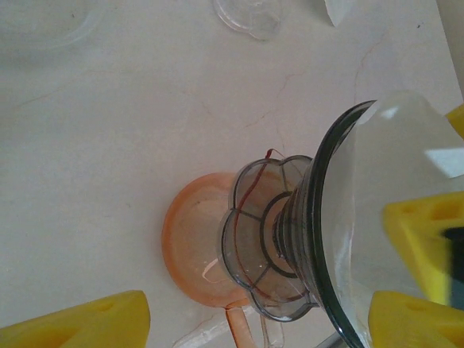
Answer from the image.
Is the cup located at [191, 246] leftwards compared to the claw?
yes

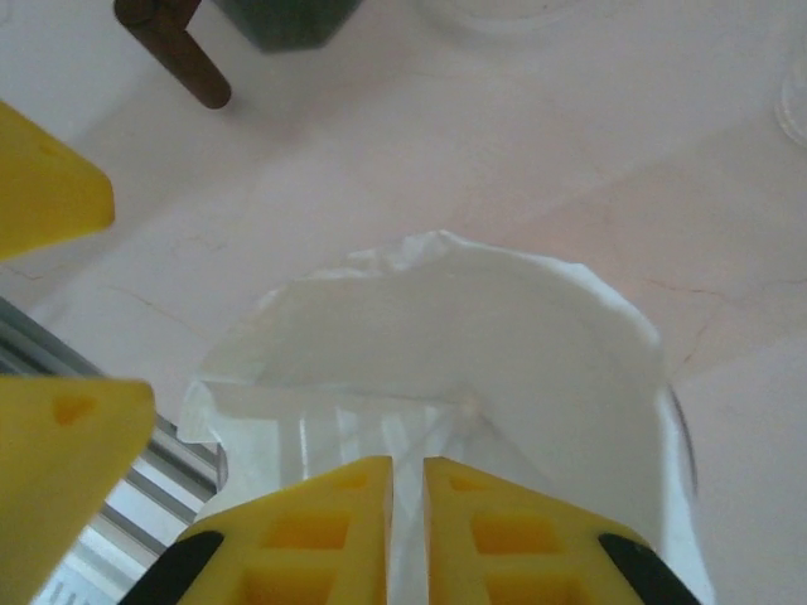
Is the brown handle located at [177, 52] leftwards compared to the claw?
yes

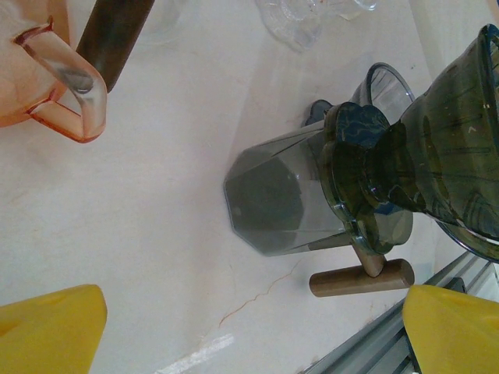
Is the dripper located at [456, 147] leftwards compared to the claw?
no

